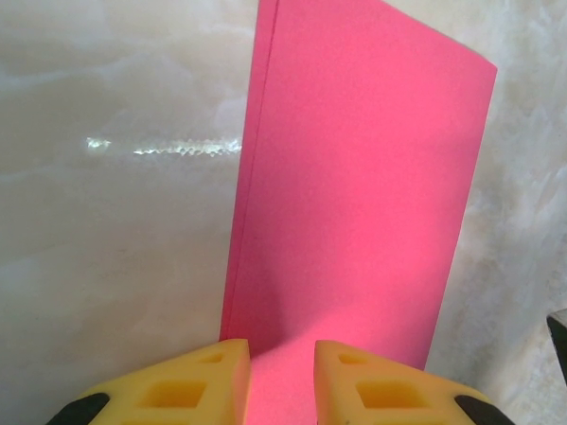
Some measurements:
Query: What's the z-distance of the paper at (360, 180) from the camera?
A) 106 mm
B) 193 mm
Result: A
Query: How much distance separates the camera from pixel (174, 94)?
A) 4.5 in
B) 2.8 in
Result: B
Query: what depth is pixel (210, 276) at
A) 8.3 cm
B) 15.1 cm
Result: A
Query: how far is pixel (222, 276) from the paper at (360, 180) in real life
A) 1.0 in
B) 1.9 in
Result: B
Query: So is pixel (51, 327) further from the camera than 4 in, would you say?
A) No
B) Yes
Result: A
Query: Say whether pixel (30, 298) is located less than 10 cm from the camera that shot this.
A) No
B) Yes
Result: B
